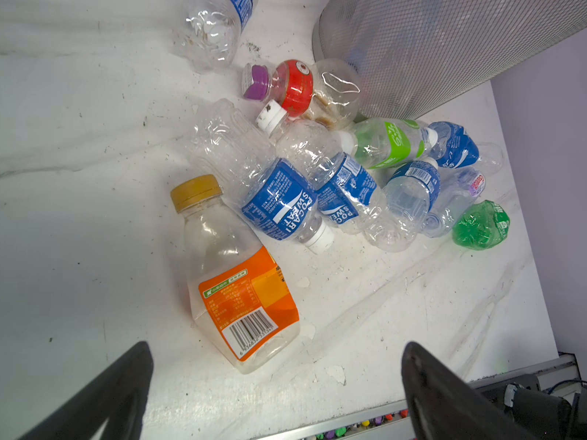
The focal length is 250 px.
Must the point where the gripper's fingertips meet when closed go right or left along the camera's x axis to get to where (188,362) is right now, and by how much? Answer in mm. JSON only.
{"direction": "left", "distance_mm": 82}

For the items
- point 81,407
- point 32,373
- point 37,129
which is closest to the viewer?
point 81,407

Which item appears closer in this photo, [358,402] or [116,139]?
[116,139]

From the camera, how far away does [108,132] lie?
8.15 inches

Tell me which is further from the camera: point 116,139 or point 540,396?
point 540,396

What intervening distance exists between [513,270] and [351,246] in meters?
0.44

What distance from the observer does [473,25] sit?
0.788 ft

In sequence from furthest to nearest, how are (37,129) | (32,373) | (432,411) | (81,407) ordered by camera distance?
(37,129) → (32,373) → (432,411) → (81,407)

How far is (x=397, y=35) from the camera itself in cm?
27.5

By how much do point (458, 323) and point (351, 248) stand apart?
0.23m

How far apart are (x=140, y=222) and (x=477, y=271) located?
0.53m

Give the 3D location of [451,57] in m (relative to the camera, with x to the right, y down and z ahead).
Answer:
(0.167, -0.162, 0.270)

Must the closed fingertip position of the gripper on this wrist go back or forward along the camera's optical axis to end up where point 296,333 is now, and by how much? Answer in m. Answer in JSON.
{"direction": "forward", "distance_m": 0.119}

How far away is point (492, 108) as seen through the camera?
26.77 inches

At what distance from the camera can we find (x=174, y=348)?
201 mm

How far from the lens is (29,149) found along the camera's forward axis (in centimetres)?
17.7

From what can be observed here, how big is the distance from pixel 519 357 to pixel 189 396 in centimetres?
56.9

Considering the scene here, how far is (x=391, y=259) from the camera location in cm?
35.7

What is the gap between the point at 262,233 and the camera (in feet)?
0.87

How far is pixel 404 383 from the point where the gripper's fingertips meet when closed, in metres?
0.05

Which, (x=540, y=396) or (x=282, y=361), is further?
(x=540, y=396)

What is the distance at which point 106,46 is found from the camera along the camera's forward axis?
0.725 ft

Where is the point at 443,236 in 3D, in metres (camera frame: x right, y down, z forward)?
(0.252, 0.026, 0.435)

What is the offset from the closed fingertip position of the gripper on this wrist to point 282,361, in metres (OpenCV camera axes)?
(-0.005, 0.081, 0.150)

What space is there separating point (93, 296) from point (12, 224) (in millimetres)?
73

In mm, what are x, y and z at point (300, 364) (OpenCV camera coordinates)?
(6, 137, 253)

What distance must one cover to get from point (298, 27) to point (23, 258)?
0.41 metres
